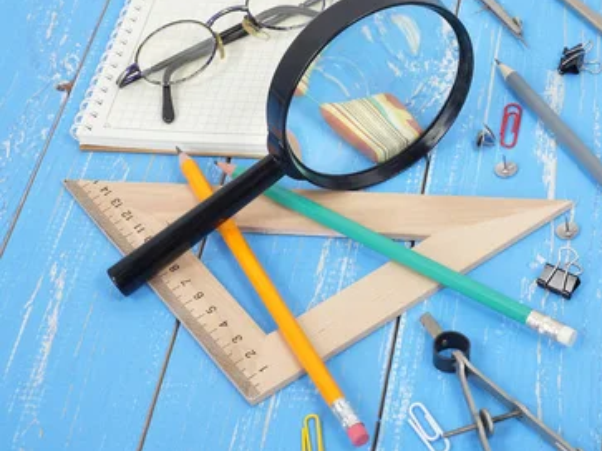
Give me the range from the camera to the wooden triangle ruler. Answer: 695 mm
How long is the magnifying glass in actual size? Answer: 186 mm
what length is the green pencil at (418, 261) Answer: 169 mm
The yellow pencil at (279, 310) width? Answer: 8 mm
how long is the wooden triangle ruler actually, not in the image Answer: 196 mm
